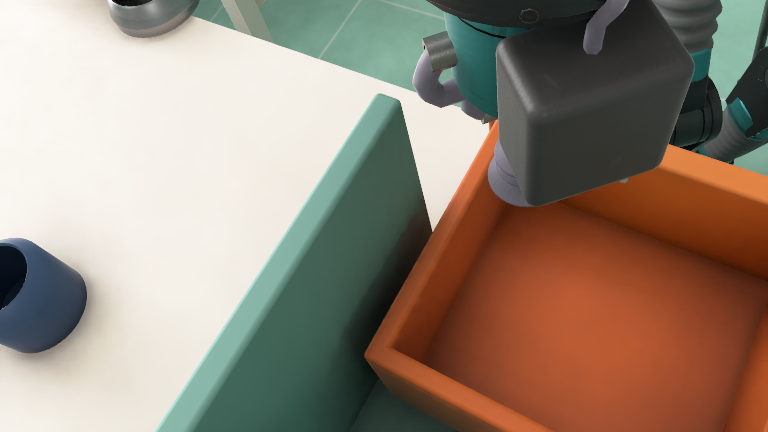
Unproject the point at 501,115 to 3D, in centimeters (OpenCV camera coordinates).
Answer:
(2.6, -2.2, 14.2)

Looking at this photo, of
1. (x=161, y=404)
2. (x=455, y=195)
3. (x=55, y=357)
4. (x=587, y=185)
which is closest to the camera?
(x=587, y=185)

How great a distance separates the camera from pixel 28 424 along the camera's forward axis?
347 millimetres

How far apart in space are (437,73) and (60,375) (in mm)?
301

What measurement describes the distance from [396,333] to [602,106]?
143 millimetres

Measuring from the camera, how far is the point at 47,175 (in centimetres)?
42.5

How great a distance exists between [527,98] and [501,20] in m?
0.015

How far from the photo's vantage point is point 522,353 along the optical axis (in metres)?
0.287

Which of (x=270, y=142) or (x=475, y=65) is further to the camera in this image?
(x=270, y=142)

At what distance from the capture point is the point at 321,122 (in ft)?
1.332

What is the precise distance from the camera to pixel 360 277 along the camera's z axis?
243 millimetres

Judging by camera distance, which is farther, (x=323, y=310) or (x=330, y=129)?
(x=330, y=129)

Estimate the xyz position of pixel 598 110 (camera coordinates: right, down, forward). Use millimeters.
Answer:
(39, -19, 119)

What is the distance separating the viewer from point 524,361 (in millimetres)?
286

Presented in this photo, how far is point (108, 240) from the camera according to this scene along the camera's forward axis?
1.289ft

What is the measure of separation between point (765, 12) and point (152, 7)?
0.851 metres

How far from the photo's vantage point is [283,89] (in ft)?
1.390

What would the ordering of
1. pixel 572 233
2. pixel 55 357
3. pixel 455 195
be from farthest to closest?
1. pixel 55 357
2. pixel 572 233
3. pixel 455 195

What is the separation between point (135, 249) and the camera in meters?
0.386

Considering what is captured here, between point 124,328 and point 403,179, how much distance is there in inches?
8.19

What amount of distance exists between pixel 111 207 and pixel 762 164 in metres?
1.294

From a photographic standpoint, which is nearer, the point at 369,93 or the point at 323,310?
the point at 323,310

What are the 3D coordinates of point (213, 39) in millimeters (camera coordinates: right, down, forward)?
(-119, -123, 456)
